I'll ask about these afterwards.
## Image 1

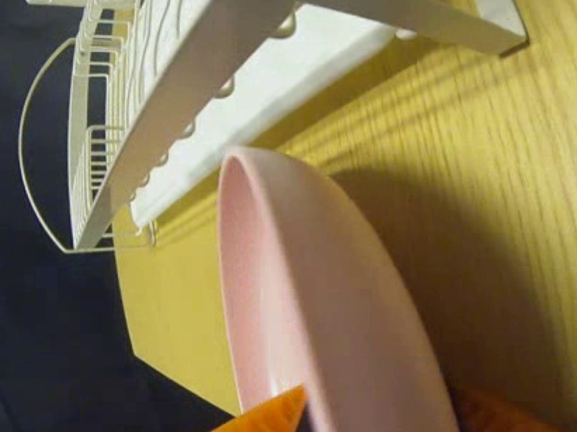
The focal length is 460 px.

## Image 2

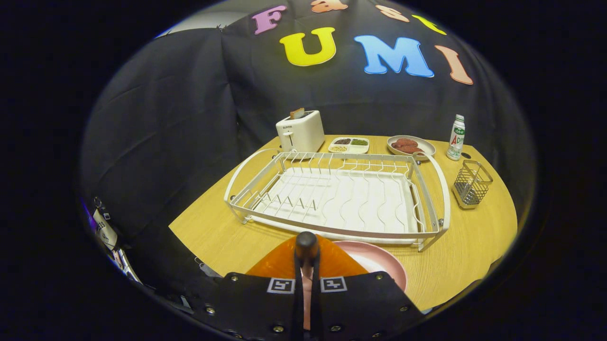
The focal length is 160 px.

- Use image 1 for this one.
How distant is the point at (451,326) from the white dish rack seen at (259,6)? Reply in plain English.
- Estimated: 12.2 cm.
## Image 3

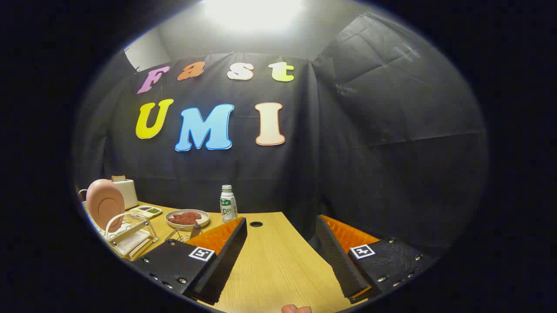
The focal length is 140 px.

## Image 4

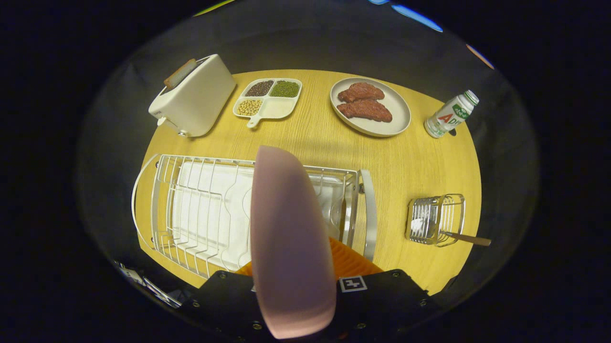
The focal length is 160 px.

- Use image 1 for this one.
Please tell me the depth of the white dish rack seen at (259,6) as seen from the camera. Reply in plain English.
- Depth: 7.7 cm.
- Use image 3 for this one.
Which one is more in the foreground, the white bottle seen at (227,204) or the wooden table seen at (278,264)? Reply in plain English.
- The wooden table.
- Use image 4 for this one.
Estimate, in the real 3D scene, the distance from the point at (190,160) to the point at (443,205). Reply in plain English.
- Roughly 49.7 cm.
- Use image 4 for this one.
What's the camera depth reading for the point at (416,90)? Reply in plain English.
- I'd estimate 35.4 cm.
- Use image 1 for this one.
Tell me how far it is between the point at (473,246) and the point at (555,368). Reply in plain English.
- Roughly 4.9 cm in a straight line.
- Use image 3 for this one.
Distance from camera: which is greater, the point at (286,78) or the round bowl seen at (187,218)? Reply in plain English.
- I think the point at (286,78).
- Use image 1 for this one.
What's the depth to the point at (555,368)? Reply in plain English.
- It's roughly 10.7 cm from the lens.
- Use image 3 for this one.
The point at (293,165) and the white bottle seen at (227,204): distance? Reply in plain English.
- roughly 44.0 cm
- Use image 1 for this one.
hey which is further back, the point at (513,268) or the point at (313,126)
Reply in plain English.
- Probably the point at (313,126).
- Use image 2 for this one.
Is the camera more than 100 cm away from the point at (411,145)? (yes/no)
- No
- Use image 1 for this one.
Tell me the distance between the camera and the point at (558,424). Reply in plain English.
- That's 10.5 cm.
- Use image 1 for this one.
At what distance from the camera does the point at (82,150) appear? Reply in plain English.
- It's 40.0 cm away.
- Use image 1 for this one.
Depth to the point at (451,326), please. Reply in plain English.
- Roughly 14.0 cm from the viewpoint.
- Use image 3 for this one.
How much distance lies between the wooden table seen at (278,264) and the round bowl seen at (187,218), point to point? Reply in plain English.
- I get 42.7 cm.
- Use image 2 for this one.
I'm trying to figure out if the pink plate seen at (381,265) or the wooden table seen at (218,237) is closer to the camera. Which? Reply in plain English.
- Pretty sure it's the pink plate.
